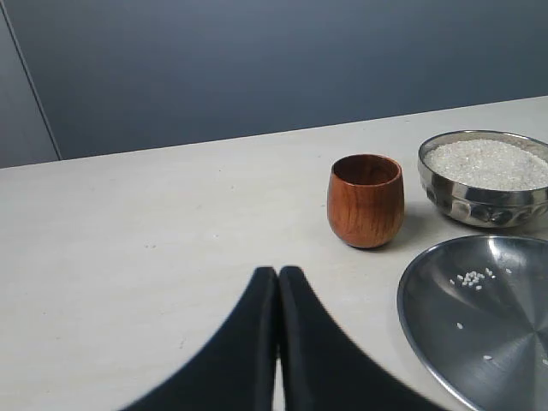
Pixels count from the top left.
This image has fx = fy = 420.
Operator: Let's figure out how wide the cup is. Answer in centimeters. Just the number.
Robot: 7.0
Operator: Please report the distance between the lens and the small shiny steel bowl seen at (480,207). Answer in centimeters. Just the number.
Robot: 38.8
